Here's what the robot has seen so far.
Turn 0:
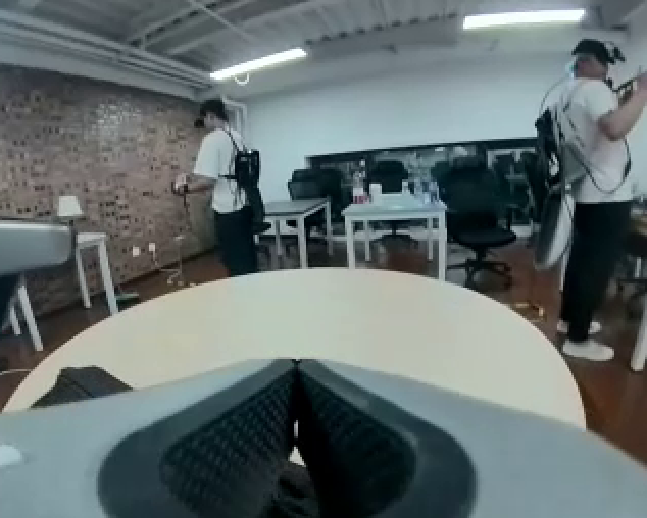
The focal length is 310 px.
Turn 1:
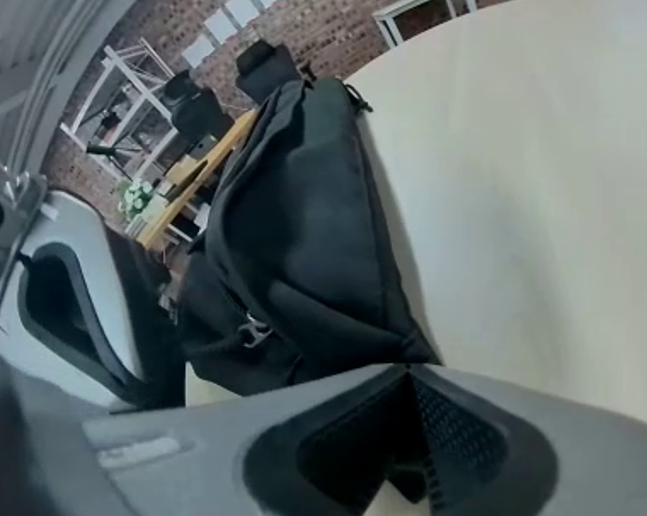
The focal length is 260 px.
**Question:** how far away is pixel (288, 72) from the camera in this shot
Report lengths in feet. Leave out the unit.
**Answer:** 6.5

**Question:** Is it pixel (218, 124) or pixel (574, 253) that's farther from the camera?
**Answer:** pixel (218, 124)

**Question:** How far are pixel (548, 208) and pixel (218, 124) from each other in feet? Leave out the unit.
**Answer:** 5.2

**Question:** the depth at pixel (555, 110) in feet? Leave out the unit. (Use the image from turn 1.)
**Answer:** 0.5

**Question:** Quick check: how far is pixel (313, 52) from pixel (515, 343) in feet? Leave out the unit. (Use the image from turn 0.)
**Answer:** 14.4

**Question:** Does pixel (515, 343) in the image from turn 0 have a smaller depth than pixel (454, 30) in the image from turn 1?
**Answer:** No.

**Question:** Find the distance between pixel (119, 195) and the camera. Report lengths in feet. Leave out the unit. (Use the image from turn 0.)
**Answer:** 9.6

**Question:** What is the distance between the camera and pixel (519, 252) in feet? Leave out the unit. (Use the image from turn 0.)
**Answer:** 10.6

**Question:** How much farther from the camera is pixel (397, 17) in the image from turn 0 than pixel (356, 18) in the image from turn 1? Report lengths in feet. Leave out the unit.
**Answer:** 3.9

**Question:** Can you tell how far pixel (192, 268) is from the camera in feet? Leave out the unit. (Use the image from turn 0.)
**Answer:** 12.2

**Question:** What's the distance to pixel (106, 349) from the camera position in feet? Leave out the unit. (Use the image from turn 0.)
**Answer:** 1.9

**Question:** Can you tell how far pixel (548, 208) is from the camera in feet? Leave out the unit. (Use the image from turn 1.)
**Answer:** 0.4

